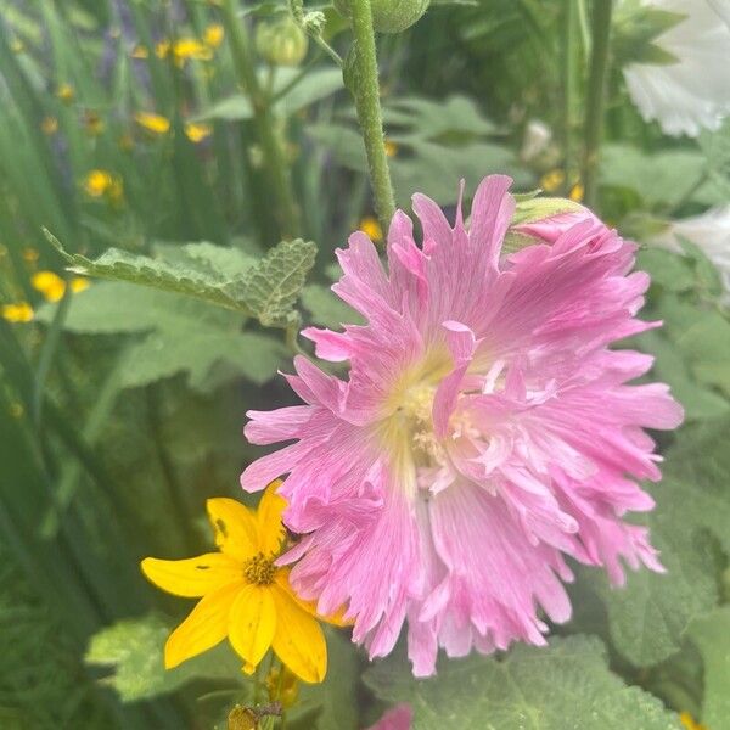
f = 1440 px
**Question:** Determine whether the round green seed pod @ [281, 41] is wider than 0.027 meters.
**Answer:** no

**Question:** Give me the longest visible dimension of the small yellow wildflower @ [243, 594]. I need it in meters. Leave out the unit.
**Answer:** 0.048

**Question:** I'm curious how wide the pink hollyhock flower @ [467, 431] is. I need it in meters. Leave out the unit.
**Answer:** 0.090

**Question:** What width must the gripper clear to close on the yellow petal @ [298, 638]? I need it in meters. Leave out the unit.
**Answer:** 0.012

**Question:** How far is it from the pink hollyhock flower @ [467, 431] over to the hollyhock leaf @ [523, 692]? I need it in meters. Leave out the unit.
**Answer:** 0.074

